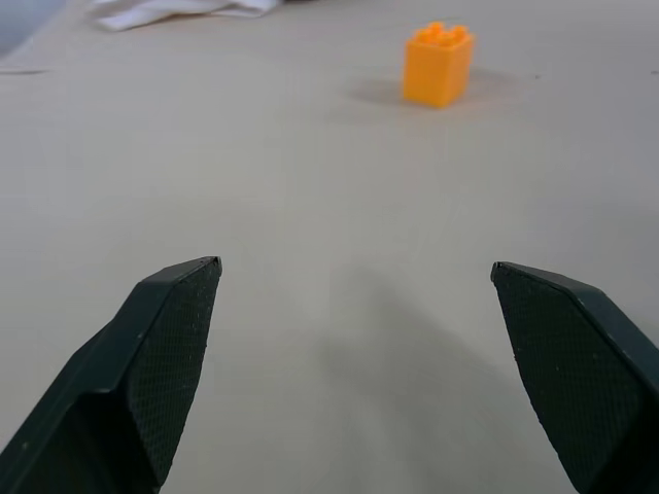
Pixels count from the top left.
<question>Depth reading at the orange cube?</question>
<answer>approximately 9.4 inches</answer>
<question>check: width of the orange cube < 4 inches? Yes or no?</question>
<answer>yes</answer>
